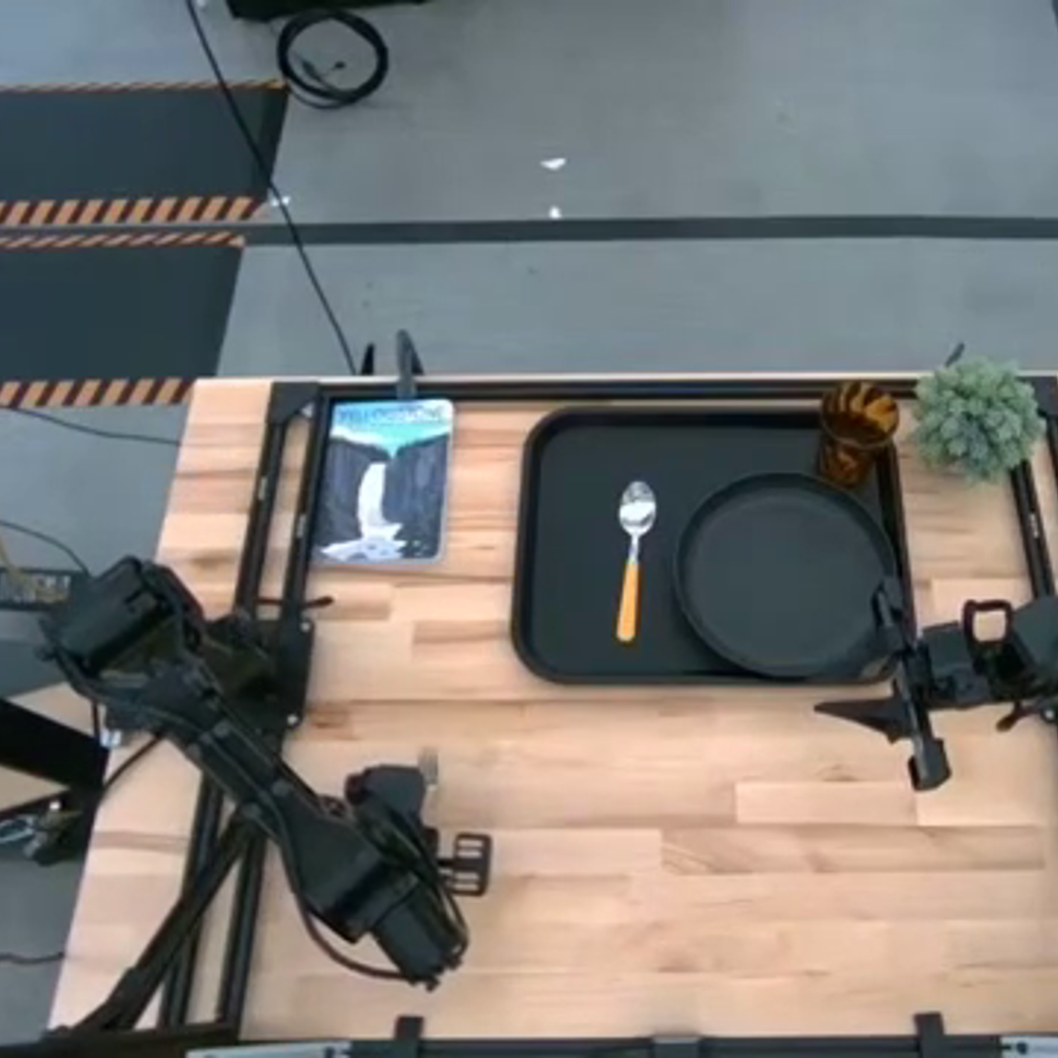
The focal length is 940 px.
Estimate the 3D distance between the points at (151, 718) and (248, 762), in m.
0.072
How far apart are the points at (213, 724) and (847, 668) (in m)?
0.505
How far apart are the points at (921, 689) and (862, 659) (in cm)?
6.1
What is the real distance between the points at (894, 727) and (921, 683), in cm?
4.8
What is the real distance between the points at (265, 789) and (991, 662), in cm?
58.6
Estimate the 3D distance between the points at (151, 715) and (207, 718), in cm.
3.5
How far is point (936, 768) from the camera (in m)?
0.761
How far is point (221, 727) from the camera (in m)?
0.650
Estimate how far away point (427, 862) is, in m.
0.869
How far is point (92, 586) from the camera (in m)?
0.660
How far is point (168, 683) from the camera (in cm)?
63.4
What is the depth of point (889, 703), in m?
0.793
